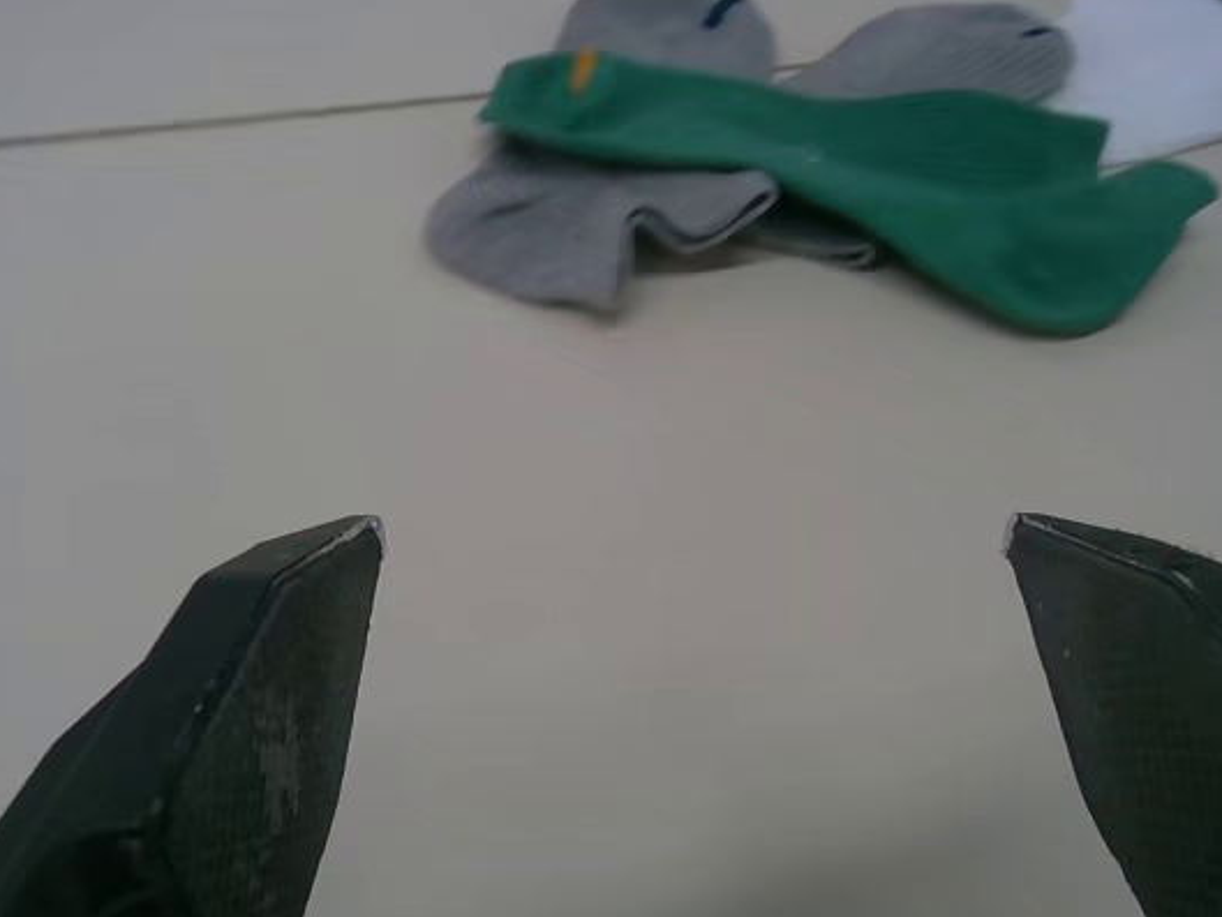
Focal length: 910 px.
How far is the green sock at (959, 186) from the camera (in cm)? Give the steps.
Actual span ~ 17.4 cm
Edge pixels: (620, 58), (1160, 262)
Span in pixels = sqrt((1160 - 620)**2 + (262 - 58)**2) = 577 px
Depth = focal length * actual span / span in pixels = 910 * 17.4 / 577 = 27.4 cm
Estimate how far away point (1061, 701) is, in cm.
9.3
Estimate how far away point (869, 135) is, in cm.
28.1
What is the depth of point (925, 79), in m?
0.328
